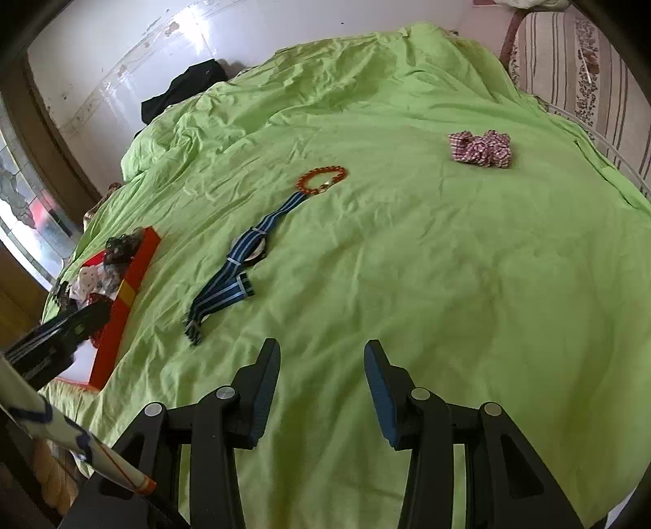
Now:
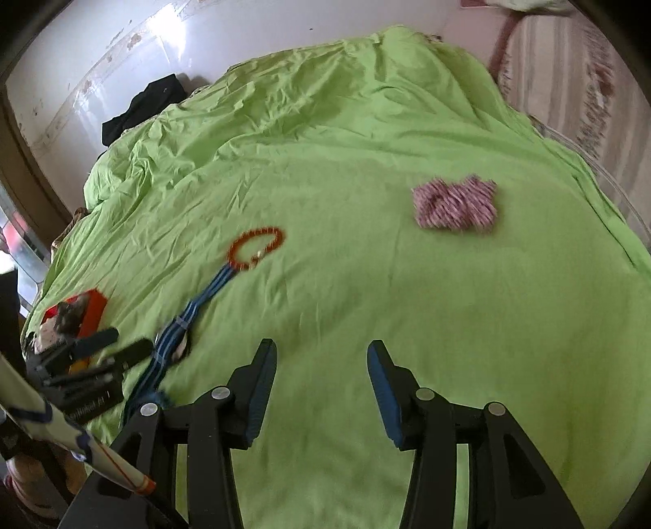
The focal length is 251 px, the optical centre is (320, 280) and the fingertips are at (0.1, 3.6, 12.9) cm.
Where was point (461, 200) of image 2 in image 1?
[485, 143]
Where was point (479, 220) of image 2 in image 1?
[499, 156]
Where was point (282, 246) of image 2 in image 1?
[347, 177]
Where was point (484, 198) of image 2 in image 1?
[502, 144]
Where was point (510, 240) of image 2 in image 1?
[525, 172]
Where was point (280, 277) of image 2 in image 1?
[351, 194]
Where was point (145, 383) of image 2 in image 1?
[216, 284]
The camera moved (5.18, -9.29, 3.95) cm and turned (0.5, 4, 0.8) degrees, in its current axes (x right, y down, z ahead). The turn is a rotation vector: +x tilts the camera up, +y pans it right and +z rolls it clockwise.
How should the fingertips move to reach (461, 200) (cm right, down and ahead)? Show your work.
Match in image 1: (485, 143)
Lens distortion: too large to triangulate
Depth ≈ 19.5 cm
Right of the camera ≈ 12.9 cm
Down from the camera ≈ -7.4 cm
Offset = (right, down, depth) − fingertips = (12.9, -7.4, 19.5) − (0.1, 3.6, 12.9) = (12.8, -11.0, 6.6) cm
Would the fingertips close on that exact spot? no
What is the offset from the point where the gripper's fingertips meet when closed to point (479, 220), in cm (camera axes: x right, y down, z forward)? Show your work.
Match in image 1: (499, 156)
Lens distortion: too large to triangulate
Depth ≈ 18.7 cm
Right of the camera ≈ 14.2 cm
Down from the camera ≈ -5.4 cm
Offset = (right, down, depth) − fingertips = (14.2, -5.4, 18.7) − (0.1, 3.6, 12.9) = (14.1, -9.0, 5.8) cm
Would the fingertips close on that exact spot? no
